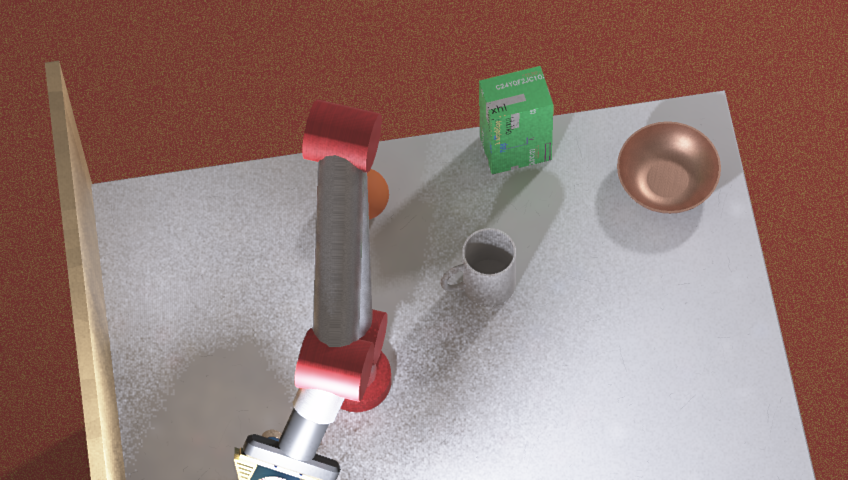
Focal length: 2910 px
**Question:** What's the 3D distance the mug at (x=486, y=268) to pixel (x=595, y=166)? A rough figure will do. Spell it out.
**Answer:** twenty-three centimetres

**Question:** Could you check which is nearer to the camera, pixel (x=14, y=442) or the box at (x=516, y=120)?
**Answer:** the box at (x=516, y=120)

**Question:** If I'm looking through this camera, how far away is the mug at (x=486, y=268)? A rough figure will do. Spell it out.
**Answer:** four hundred twenty-two centimetres

